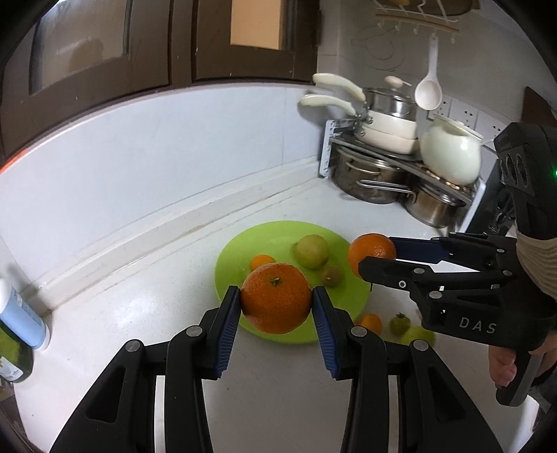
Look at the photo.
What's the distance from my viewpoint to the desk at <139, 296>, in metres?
0.265 m
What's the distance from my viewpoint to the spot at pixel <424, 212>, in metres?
0.425 m
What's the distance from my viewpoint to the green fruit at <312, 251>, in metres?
0.295 m
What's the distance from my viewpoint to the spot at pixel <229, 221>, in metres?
0.409 m
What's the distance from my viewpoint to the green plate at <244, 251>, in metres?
0.329 m
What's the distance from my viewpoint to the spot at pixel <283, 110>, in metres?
0.398 m
